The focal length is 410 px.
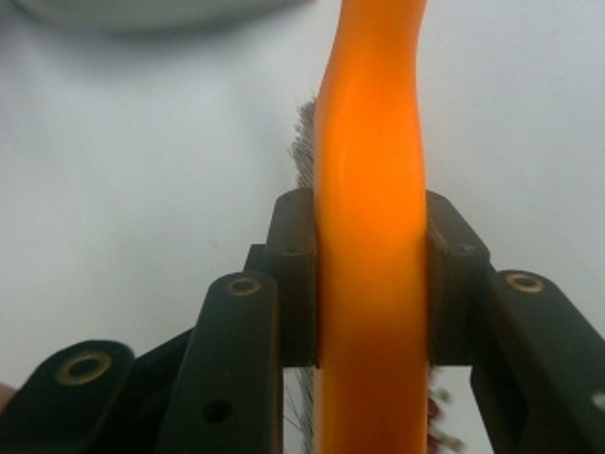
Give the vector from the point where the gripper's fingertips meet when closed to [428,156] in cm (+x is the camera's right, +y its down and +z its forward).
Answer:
(4.9, -4.3, 9.6)

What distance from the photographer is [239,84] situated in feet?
0.745

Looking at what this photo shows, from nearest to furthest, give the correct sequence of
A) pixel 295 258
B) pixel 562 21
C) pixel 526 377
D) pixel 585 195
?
pixel 526 377 → pixel 295 258 → pixel 585 195 → pixel 562 21

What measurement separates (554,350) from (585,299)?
0.166m

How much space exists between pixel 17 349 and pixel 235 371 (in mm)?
206

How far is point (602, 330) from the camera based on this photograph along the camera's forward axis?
0.600ft

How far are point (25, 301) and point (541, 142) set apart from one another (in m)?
0.274

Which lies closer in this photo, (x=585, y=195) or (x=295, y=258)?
(x=295, y=258)

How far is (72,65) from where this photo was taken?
0.787ft

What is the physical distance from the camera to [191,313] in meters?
0.204

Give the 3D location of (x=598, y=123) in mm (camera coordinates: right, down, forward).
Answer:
(154, -54, 203)

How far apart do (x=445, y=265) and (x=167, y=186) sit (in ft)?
0.579

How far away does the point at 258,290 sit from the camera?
0.073 metres

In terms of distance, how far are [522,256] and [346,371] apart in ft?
0.496

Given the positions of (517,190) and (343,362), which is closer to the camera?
(343,362)

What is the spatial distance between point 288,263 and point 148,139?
0.178 meters

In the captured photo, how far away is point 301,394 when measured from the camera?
189mm

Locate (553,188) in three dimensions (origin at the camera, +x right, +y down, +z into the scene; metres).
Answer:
(0.126, -0.020, 0.199)

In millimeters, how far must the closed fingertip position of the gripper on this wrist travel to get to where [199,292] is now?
118

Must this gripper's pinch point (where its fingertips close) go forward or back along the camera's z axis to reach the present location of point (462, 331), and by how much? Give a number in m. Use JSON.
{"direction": "back", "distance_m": 0.035}

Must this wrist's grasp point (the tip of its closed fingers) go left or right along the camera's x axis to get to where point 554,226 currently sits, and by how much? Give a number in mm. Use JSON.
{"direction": "right", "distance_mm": 109}

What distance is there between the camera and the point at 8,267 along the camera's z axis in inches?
8.59

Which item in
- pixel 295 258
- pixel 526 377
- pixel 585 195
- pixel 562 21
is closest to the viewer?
pixel 526 377

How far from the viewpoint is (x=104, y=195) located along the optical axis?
0.726ft

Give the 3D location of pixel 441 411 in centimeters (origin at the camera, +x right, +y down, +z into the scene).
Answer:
(6.3, 8.4, 18.2)

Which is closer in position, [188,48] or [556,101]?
[556,101]

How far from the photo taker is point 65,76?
23.9cm
